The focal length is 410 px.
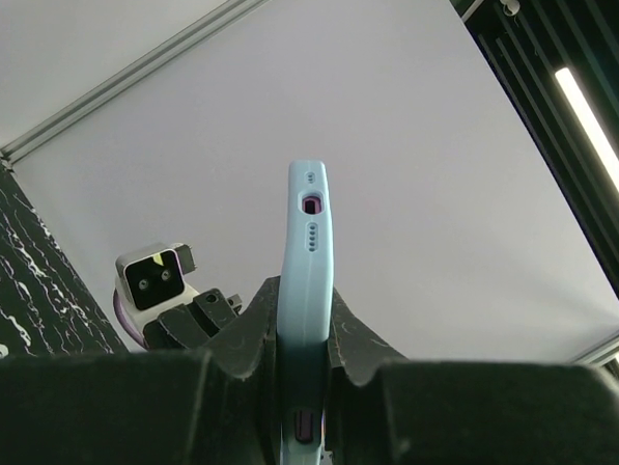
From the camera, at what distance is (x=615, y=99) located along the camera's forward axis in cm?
199.8

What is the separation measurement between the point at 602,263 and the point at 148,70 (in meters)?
3.042

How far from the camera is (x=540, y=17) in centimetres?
209.1

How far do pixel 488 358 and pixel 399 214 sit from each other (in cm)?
37.9

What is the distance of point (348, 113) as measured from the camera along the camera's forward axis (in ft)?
2.749

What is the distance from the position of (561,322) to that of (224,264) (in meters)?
0.744

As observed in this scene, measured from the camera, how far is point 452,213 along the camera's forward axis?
851mm

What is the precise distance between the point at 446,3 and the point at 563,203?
0.481m

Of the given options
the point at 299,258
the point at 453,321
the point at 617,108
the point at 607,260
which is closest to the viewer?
the point at 299,258

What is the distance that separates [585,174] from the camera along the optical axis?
98.77 inches

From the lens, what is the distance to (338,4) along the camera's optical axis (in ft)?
2.696

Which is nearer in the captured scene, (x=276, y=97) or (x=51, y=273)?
(x=51, y=273)

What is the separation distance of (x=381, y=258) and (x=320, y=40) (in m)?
0.469

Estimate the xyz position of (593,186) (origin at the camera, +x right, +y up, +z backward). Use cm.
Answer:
(177.6, 28.8, -249.6)

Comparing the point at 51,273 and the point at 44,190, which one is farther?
the point at 44,190

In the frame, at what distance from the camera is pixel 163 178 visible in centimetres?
85.6

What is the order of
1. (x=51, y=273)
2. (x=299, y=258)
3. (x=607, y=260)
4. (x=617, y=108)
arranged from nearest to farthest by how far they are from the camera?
(x=299, y=258)
(x=51, y=273)
(x=617, y=108)
(x=607, y=260)

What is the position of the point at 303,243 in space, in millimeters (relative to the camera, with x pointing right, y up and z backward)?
(-2, -3, -104)

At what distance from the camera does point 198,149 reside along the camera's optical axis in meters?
0.851

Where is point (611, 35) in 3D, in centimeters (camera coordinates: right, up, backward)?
(136.0, 88.6, -180.6)

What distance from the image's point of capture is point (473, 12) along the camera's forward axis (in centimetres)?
240.5

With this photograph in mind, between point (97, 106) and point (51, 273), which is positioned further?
point (97, 106)

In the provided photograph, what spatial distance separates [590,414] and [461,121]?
889 millimetres
